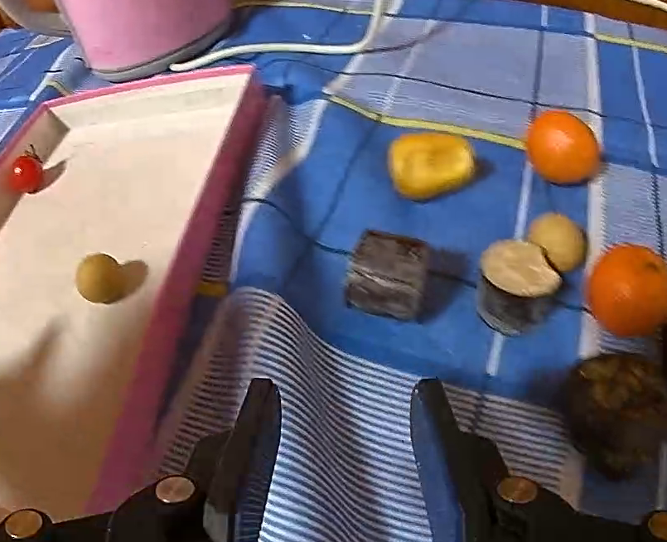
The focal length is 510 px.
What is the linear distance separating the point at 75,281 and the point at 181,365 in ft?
0.239

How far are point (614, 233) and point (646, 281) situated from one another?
0.062 m

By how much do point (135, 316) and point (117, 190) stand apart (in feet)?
0.347

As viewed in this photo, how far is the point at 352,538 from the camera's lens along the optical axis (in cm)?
15.1

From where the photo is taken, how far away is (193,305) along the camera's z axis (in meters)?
0.229

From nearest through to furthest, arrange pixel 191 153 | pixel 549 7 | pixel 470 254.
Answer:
pixel 470 254, pixel 191 153, pixel 549 7

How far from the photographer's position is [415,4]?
407 millimetres

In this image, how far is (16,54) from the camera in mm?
553

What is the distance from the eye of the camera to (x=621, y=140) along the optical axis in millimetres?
269

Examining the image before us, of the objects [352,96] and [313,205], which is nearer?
[313,205]

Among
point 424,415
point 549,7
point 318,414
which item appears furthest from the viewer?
point 549,7

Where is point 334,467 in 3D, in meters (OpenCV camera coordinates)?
(0.000, 0.069, 0.170)

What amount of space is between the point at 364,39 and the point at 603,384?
0.950 ft

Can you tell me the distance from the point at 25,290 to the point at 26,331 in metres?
0.032

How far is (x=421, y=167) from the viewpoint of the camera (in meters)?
0.242

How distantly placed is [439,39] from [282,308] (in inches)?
10.78

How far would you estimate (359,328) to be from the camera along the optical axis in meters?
0.213

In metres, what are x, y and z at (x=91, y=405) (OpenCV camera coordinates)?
(-0.105, 0.059, 0.200)

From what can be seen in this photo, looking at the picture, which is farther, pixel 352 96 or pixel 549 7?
pixel 549 7

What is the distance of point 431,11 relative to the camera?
395 millimetres

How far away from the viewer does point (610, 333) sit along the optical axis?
0.195m

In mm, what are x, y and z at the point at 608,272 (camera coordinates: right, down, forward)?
(110, 1, 184)

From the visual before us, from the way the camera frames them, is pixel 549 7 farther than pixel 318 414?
Yes
